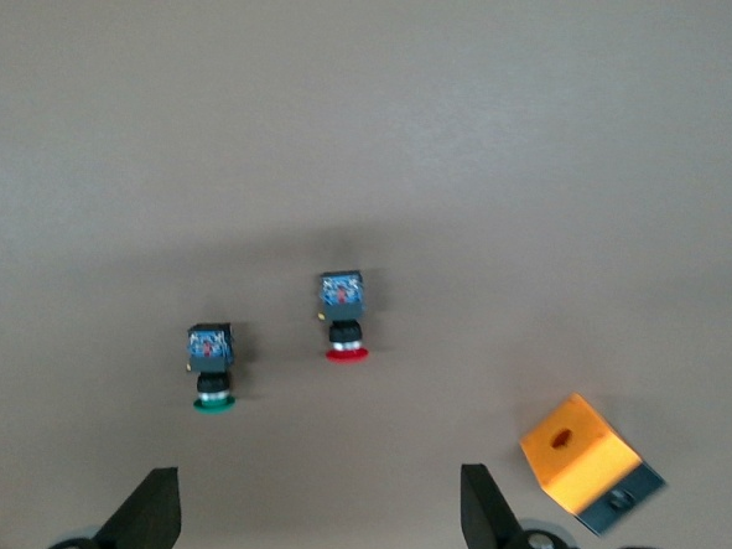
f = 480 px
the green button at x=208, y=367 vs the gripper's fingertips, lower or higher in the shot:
higher
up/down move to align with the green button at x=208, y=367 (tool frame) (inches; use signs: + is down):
1.3
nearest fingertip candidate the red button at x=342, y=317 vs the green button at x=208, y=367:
red button
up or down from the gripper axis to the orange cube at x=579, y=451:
down
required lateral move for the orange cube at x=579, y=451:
right
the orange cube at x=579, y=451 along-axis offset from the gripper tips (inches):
8.1
